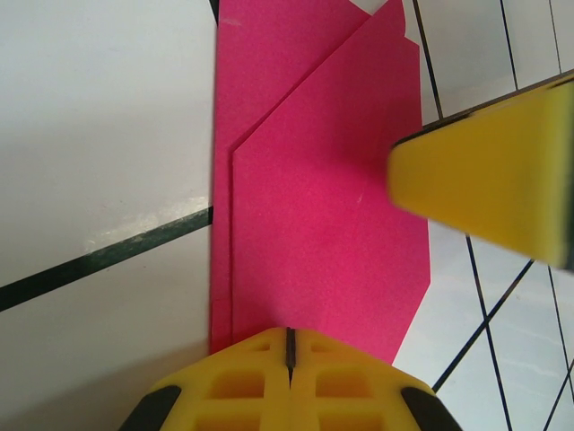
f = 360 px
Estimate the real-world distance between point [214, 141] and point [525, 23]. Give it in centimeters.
about 25.1 cm
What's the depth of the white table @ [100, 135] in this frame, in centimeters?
about 7.2 cm
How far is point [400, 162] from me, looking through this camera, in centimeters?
about 8.8 cm
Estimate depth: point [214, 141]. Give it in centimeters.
about 8.8 cm
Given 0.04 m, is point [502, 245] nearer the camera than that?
no
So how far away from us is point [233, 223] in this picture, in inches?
about 3.5 in
